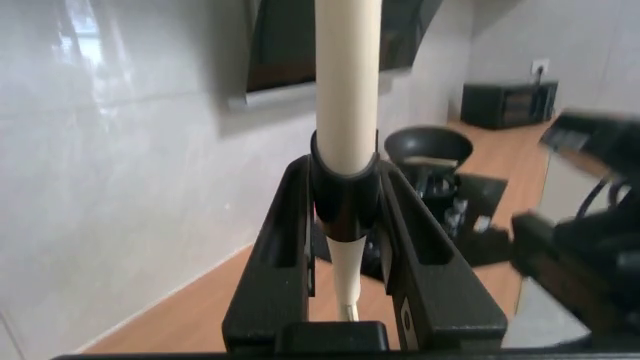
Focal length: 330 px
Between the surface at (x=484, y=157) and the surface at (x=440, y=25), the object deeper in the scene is the surface at (x=440, y=25).
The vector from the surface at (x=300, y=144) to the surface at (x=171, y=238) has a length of 0.494 metres.
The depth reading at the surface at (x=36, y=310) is 0.546 metres.
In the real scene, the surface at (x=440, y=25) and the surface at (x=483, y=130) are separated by 0.517 metres, point to point.
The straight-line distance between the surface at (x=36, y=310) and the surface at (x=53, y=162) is 0.253 metres.
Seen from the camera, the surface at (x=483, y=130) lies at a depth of 1.532 metres.
